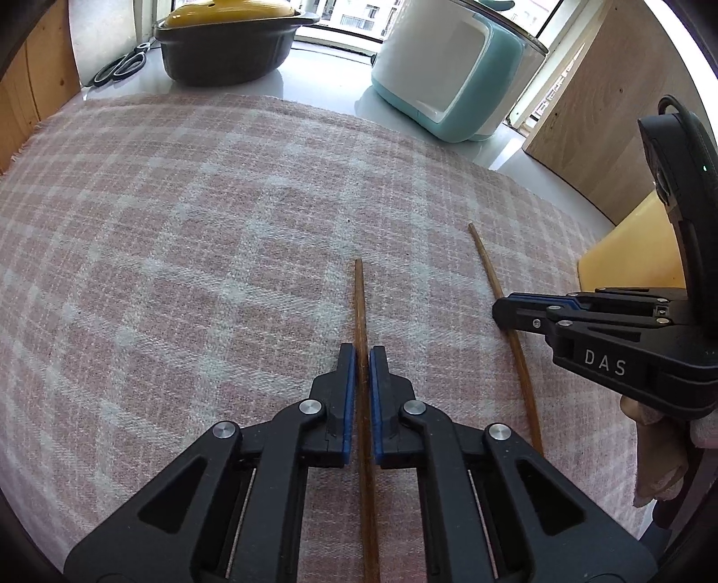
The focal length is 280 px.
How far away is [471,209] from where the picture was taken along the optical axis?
20.4cm

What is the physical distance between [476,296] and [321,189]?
11.9 centimetres

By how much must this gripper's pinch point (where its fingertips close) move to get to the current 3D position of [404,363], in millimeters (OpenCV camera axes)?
(22, 5, 2)

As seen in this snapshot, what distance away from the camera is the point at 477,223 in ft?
0.65

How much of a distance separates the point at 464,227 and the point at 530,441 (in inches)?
6.22

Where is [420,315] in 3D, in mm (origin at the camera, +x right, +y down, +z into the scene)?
(33, 17, 147)

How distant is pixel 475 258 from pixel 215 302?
163 millimetres

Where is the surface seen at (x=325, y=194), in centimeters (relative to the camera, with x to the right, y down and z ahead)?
(-2.2, -5.6, 16.5)

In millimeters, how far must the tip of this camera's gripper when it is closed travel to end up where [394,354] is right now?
17

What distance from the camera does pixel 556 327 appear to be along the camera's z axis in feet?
0.31

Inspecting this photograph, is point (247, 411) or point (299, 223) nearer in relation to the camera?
point (247, 411)

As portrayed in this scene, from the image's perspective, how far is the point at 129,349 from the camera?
94mm

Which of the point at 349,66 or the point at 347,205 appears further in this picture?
the point at 349,66

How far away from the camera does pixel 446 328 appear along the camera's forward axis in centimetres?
14.9

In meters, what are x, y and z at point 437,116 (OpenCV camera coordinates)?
(0.071, -0.153, 0.215)

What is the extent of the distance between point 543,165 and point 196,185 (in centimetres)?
45.3

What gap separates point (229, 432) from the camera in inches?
2.46

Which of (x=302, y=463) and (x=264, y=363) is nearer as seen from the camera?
(x=302, y=463)

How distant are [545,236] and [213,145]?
0.30m

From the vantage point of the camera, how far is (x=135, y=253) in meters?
0.11

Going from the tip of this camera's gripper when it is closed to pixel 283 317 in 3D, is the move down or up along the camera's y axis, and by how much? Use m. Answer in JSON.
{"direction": "up", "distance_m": 0.019}

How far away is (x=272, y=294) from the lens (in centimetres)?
12.9

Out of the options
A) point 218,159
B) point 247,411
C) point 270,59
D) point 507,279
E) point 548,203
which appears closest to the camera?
point 247,411

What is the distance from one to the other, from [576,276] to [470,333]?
0.581 feet

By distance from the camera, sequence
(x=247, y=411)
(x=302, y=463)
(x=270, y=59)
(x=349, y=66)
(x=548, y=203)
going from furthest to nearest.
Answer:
1. (x=349, y=66)
2. (x=548, y=203)
3. (x=270, y=59)
4. (x=247, y=411)
5. (x=302, y=463)

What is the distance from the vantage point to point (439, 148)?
23.4 centimetres

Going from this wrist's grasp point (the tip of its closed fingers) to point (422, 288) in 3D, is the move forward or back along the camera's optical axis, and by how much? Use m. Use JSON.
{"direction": "forward", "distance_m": 0.025}
